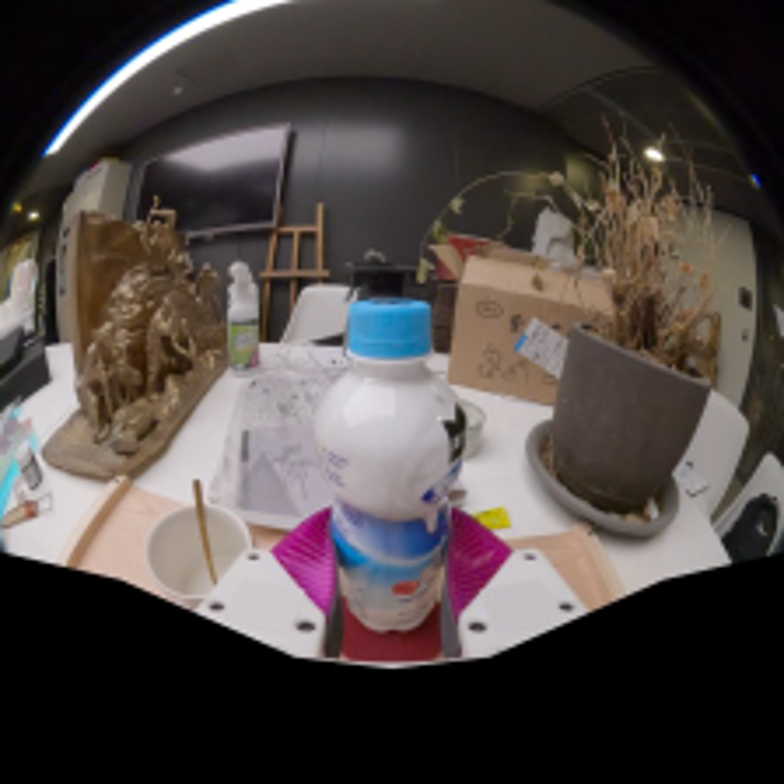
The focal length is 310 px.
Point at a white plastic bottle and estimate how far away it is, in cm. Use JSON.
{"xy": [390, 435], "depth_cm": 8.6}
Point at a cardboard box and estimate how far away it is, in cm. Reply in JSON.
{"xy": [495, 299], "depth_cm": 54.9}
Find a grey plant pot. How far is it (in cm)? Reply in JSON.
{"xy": [621, 421], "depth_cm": 24.6}
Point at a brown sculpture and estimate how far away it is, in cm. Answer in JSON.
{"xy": [159, 344], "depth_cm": 38.6}
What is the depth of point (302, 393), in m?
0.520
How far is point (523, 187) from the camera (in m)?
1.852
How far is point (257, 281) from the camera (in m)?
2.048
